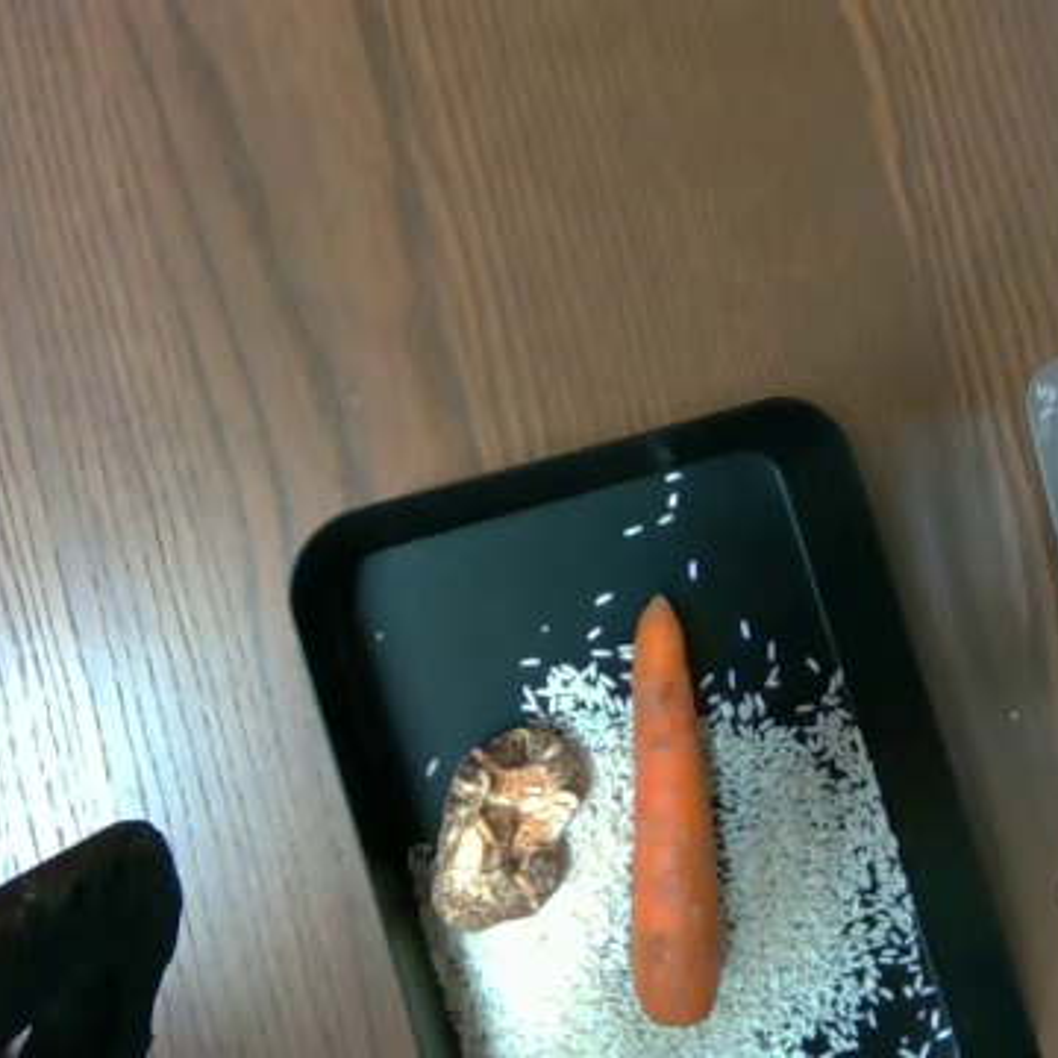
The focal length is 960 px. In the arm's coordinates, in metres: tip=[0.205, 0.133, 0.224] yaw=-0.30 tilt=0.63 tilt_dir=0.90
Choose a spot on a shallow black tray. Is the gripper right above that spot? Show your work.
Shallow black tray: at (477, 562)
Going straight down, the gripper lands at: (445, 714)
Gap right in the picture ≈ 0.008 m
Gap up in the picture ≈ 0.051 m
Picture right, in the arm's axes = (cos(yaw), sin(yaw)) = (cos(-0.30), sin(-0.30)) = (0.955, -0.296)
Picture up, in the arm's axes = (-sin(yaw), cos(yaw)) = (0.296, 0.955)
Move = gap right × picture right + gap up × picture up = 0.008 × (0.955, -0.296) + 0.051 × (0.296, 0.955) = (0.023, 0.046) m
Target = tip + move = (0.205, 0.133) + (0.023, 0.046) = (0.228, 0.179) m
Length of the move = √(0.023² + 0.046²) = 0.051 m
Lined up (within 0.02 m)? 0.051 ≥ 0.02, so no
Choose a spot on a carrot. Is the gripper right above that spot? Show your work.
Carrot: at (677, 936)
Going straight down, the gripper lands at: (445, 714)
Gap right in the picture ≈ 0.072 m
Gap up in the picture ≈ -0.068 m
Picture right, in the arm's axes = (cos(yaw), sin(yaw)) = (cos(-0.30), sin(-0.30)) = (0.955, -0.296)
Picture up, in the arm's axes = (-sin(yaw), cos(yaw)) = (0.296, 0.955)
Move = gap right × picture right + gap up × picture up = 0.072 × (0.955, -0.296) + (-0.068) × (0.296, 0.955) = (0.049, -0.086) m
Target = tip + move = (0.205, 0.133) + (0.049, -0.086) = (0.254, 0.047) m
Length of the move = √(0.049² + (-0.086)²) = 0.099 m
Lined up (within 0.02 m)? 0.099 ≥ 0.02, so no
